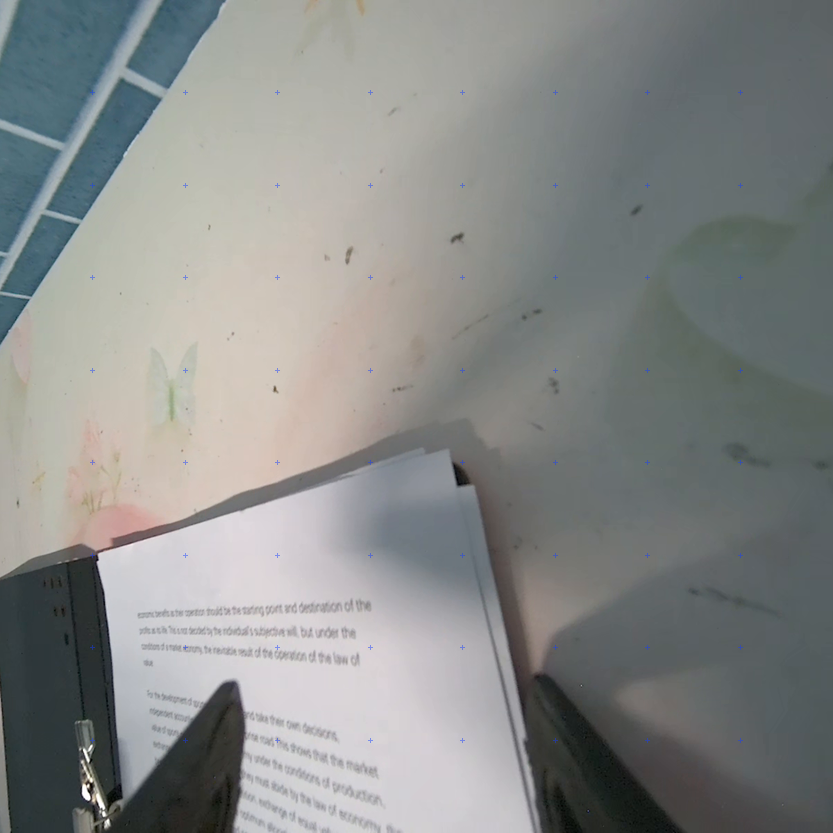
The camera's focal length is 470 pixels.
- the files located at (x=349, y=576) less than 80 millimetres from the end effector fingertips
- Yes.
